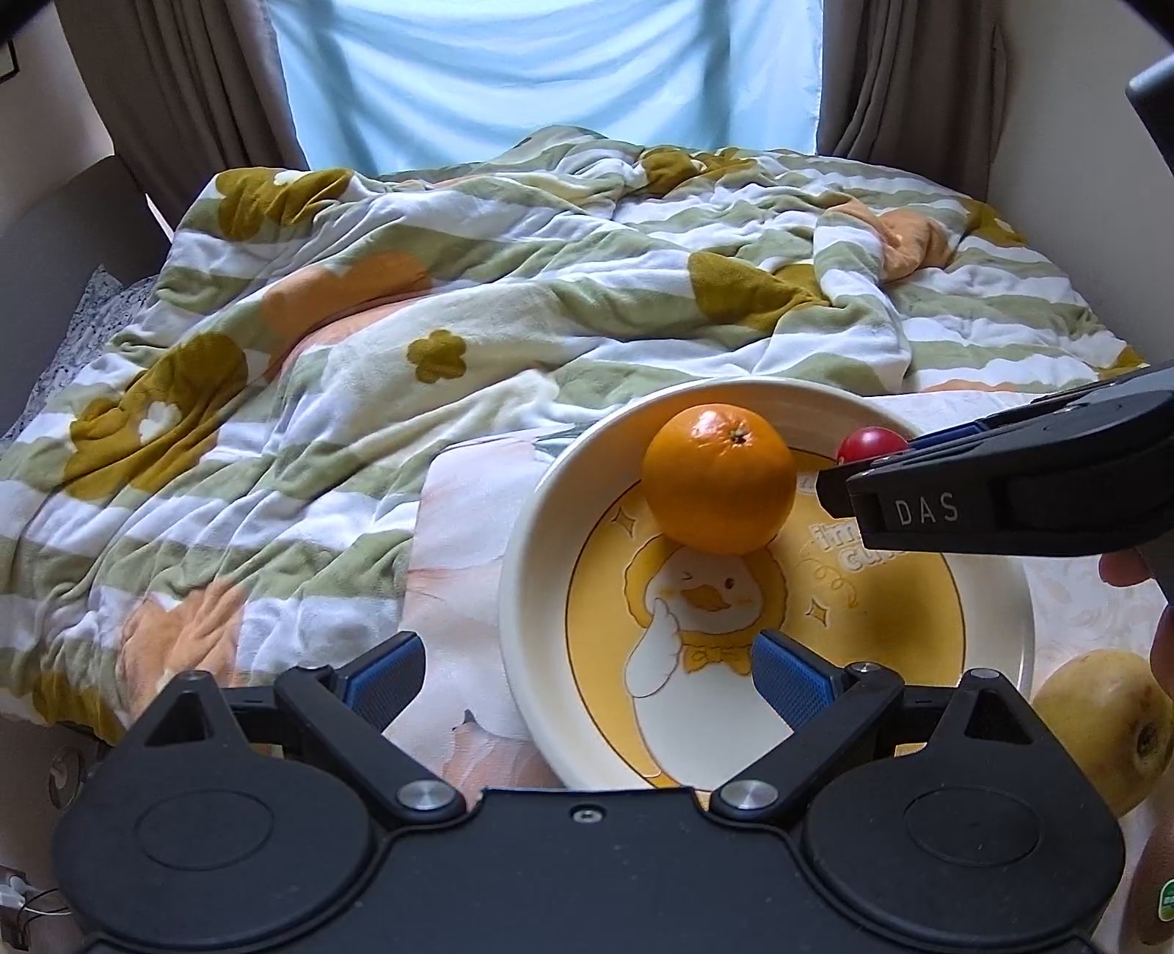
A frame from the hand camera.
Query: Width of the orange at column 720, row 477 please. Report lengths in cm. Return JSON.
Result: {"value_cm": 5.8}
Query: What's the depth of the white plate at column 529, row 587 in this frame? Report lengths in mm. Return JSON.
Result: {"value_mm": 183}
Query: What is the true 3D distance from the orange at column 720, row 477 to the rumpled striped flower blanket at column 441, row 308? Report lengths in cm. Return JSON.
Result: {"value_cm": 49.3}
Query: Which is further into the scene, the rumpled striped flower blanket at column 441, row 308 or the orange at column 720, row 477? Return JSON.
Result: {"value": "rumpled striped flower blanket"}
